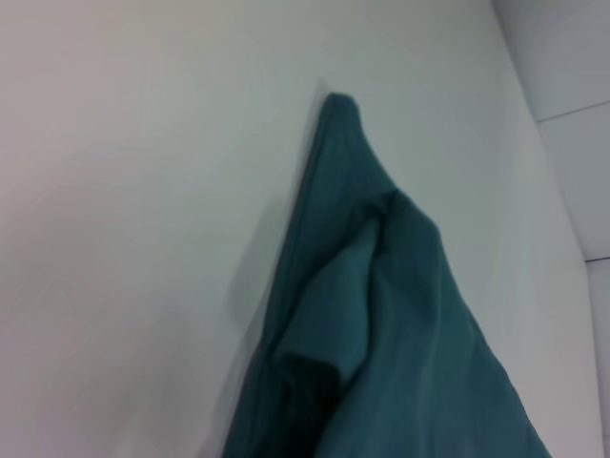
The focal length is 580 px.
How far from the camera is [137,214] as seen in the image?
0.640 feet

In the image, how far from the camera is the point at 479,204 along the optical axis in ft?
1.934

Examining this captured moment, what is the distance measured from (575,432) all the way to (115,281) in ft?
2.553

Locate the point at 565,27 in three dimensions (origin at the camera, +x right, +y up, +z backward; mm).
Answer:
(399, 308, -878)

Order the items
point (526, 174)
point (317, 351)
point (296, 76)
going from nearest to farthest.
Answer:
1. point (317, 351)
2. point (296, 76)
3. point (526, 174)

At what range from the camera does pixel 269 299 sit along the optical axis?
0.830 ft

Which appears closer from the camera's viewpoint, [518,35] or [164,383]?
[164,383]

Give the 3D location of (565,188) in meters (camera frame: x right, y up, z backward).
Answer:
(0.496, 0.083, -1.091)

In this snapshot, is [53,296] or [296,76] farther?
[296,76]

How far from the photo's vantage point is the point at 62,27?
0.185 metres

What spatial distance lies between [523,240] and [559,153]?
382mm

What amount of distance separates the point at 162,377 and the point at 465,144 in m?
0.472

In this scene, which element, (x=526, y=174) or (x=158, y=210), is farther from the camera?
(x=526, y=174)

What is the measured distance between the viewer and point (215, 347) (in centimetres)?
21.6

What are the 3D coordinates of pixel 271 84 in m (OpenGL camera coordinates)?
(-0.014, 0.073, -0.287)

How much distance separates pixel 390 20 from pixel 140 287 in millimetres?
353

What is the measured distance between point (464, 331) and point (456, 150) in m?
0.185

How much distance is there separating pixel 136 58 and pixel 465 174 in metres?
0.419

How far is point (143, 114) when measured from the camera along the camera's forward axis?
207 mm

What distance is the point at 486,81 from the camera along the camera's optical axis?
0.735 m

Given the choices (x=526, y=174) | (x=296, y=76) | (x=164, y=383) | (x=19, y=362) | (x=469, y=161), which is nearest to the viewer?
(x=19, y=362)

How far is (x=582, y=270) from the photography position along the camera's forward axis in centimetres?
115.6

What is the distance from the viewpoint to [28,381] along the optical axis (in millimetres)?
151
